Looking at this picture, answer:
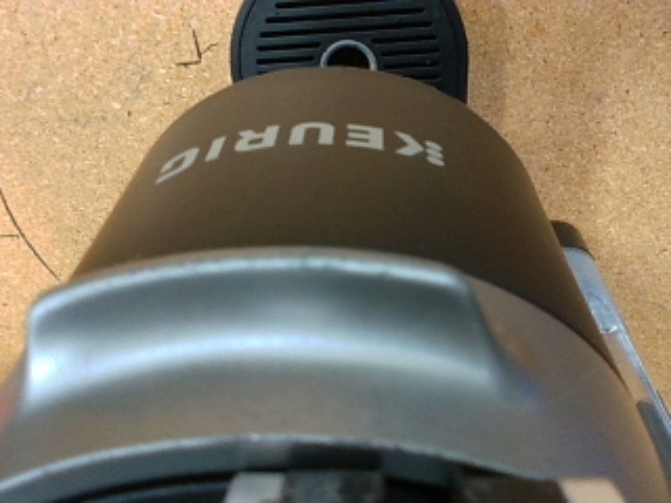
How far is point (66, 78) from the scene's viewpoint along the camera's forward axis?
36.1cm

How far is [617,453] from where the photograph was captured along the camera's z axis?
81 millimetres

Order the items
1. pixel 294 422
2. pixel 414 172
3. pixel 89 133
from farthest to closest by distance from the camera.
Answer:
1. pixel 89 133
2. pixel 414 172
3. pixel 294 422

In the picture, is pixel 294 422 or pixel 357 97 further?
pixel 357 97

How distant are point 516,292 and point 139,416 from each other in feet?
0.183

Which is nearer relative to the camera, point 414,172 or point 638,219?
point 414,172

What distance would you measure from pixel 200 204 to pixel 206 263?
0.036 metres

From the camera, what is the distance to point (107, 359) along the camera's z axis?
0.242 ft

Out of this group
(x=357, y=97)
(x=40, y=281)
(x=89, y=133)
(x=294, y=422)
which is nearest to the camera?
(x=294, y=422)

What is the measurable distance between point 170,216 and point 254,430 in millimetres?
53

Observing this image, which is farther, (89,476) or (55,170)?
(55,170)

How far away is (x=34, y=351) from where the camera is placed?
0.253 ft

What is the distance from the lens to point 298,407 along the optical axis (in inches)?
2.59

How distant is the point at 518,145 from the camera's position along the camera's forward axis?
377 mm

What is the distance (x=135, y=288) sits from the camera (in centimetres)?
7.3

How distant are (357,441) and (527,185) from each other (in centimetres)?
9.9

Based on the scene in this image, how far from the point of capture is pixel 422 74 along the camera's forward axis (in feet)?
1.060

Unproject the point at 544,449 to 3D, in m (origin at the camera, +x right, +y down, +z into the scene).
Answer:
(0.022, 0.022, 0.072)

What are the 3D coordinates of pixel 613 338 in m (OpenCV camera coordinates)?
(0.144, 0.047, 0.347)

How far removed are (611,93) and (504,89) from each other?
0.059 m

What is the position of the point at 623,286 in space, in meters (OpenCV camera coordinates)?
(0.186, 0.024, 0.434)

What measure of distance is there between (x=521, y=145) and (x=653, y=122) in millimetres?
73

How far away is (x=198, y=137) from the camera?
0.132 metres
